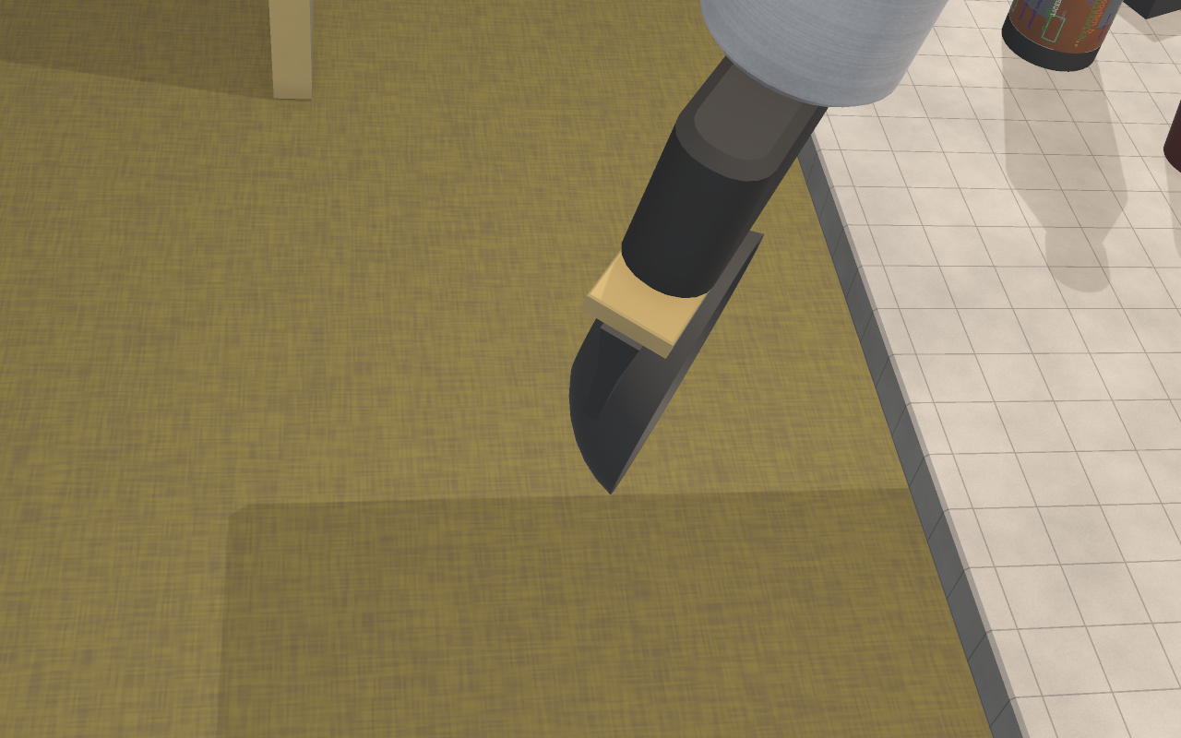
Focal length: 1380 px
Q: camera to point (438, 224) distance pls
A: 2.06m
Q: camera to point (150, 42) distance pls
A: 2.26m
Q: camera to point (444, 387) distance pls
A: 1.85m
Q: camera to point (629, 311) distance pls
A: 0.33m
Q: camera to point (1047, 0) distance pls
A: 0.90m
